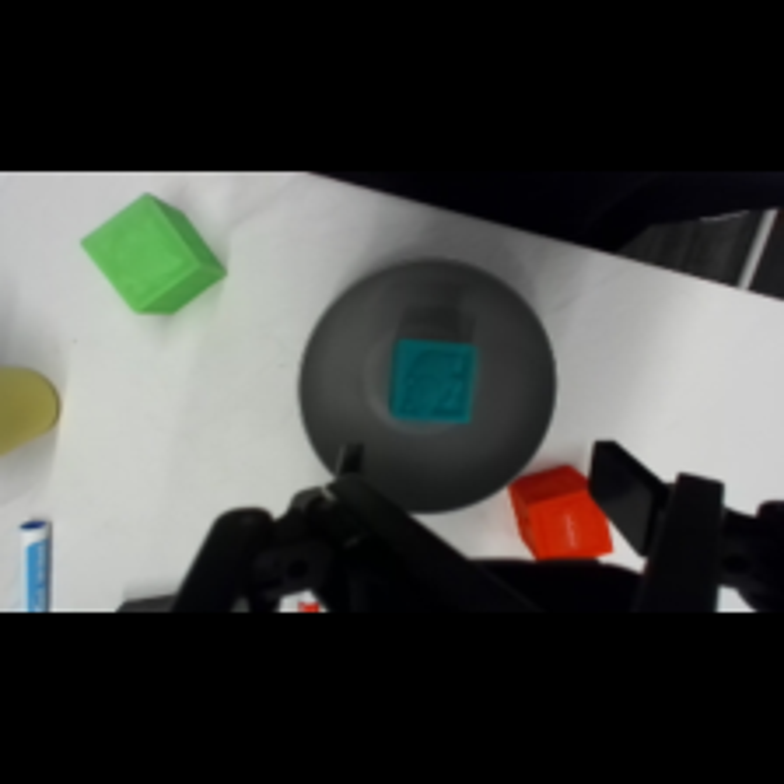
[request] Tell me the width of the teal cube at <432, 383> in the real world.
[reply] 5.7 centimetres
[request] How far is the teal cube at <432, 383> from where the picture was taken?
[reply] 28.9 centimetres
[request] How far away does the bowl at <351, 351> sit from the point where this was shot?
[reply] 33.2 centimetres
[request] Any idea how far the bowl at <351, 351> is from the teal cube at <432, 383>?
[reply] 7.7 centimetres
